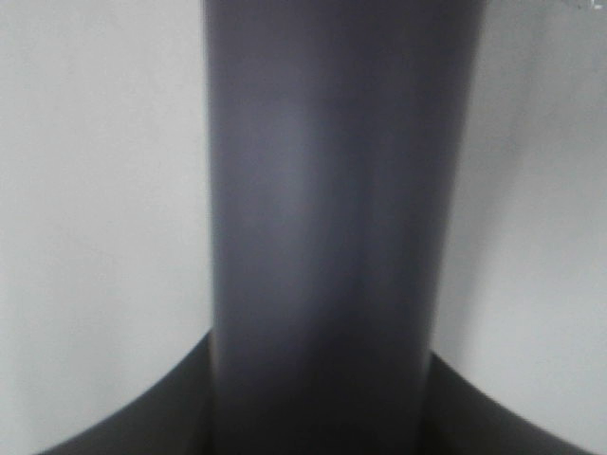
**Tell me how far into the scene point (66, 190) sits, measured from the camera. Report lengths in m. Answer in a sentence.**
Looking through the camera, point (66, 190) is about 0.167 m away.

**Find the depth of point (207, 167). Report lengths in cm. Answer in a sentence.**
Looking through the camera, point (207, 167) is about 15.6 cm away.

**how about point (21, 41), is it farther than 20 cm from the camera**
no

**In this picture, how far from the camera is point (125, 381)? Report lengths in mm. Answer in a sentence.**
Point (125, 381) is at a depth of 199 mm.

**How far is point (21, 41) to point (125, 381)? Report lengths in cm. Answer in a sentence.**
distance from point (21, 41) to point (125, 381) is roughly 13.4 cm

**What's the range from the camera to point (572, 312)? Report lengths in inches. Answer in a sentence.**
The camera is separated from point (572, 312) by 6.1 in.

